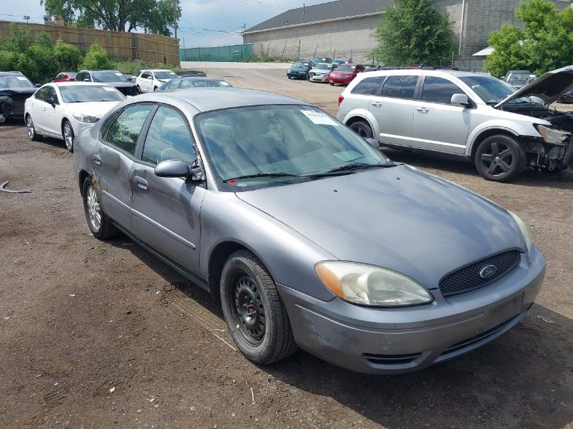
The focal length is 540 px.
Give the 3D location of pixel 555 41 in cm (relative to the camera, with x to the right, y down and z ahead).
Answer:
(1446, -932, 2917)

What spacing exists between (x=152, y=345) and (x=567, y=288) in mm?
3443

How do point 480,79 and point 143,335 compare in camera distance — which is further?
point 480,79

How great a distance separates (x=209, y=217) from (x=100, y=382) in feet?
3.99

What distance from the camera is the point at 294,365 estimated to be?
3434mm

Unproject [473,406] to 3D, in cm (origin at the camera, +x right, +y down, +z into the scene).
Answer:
(104, 108, 302)

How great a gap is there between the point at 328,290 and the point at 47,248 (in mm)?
3914

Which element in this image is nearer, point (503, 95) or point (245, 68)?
point (503, 95)

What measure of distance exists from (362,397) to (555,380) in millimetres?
1205

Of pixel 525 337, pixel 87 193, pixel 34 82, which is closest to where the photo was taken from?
pixel 525 337

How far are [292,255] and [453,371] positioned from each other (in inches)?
52.0

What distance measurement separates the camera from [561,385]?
127 inches

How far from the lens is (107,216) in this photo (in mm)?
5364

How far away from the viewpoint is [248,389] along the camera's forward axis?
319cm

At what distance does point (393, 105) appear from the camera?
32.2 feet

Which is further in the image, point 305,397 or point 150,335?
point 150,335

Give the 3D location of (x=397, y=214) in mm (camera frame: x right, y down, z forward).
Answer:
(679, -2, 3296)

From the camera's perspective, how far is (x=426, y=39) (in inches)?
1642

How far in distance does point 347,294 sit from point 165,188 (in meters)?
1.84

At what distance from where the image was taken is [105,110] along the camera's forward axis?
11418 mm

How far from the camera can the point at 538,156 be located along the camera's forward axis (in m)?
8.28

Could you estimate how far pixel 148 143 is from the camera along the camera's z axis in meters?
4.42

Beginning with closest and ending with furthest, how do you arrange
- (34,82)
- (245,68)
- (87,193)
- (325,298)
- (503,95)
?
1. (325,298)
2. (87,193)
3. (503,95)
4. (34,82)
5. (245,68)
